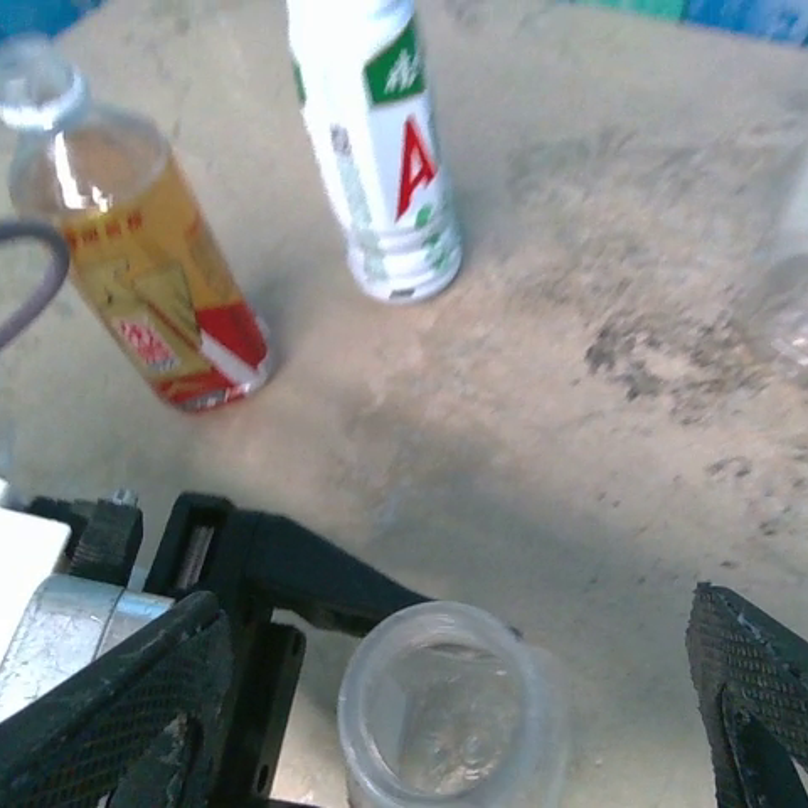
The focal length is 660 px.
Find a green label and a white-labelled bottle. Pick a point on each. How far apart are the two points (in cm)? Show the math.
Green label: pixel (393, 71), depth: about 27.2 cm
White-labelled bottle: pixel (356, 49), depth: about 25.9 cm
Difference across the image: about 1.4 cm
Depth difference = 27.2 - 25.9 = 1.3 cm
Distance = sqrt(difference across the image^2 + depth difference^2) = sqrt(1.4^2 + 1.3^2) = 1.9 cm
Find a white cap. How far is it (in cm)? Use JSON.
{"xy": [37, 88], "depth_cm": 23.0}
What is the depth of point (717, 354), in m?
0.34
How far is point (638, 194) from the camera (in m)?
0.41
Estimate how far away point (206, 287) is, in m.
0.30
